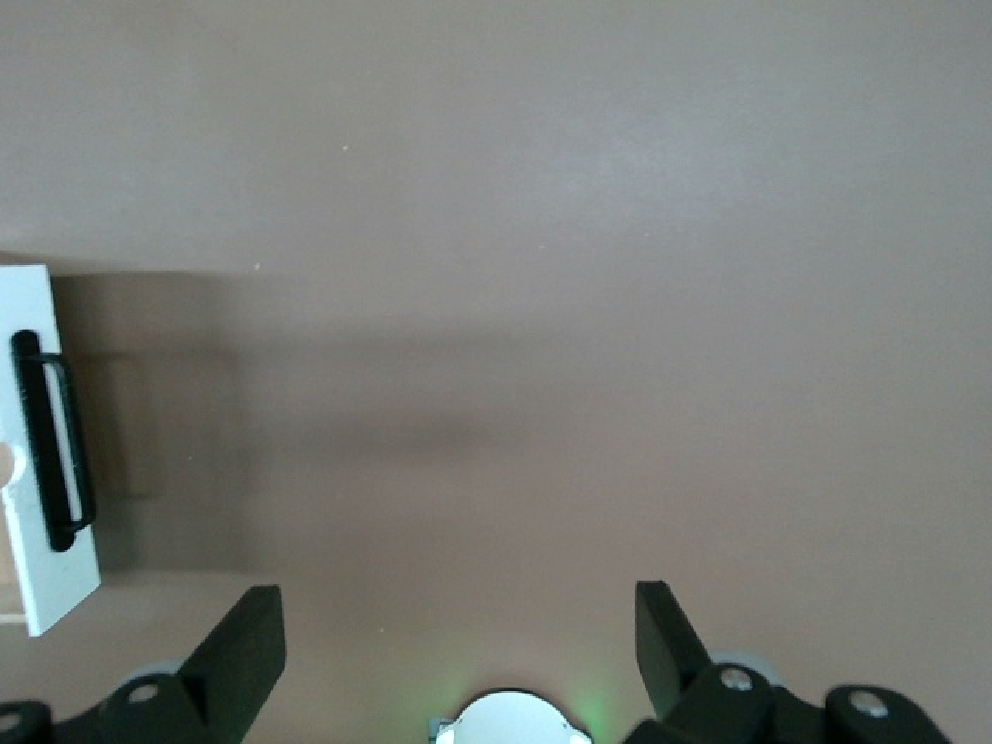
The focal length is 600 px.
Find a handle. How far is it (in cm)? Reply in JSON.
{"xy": [28, 360], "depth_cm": 50.6}
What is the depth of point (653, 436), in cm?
63.7
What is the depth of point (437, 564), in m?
0.691
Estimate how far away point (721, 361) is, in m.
0.614
